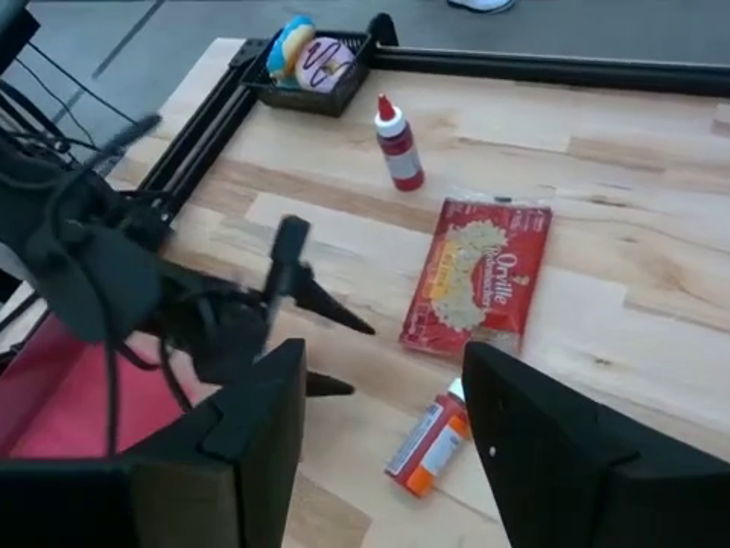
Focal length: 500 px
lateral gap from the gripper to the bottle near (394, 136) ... 4.2 cm to the right.
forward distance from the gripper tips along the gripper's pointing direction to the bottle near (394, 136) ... 40.4 cm.
